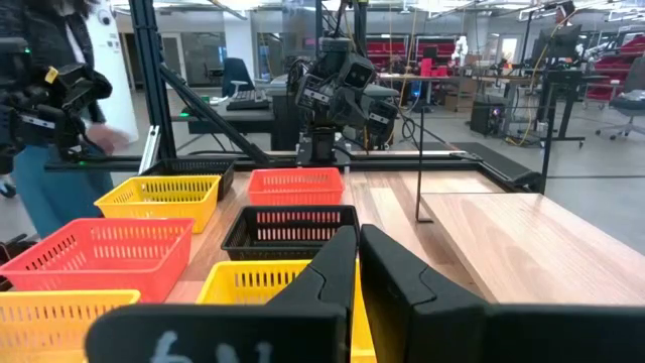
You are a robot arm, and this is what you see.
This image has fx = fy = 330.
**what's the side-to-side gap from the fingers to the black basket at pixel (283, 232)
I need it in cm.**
left 7.6 cm

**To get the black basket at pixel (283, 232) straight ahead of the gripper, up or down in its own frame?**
down

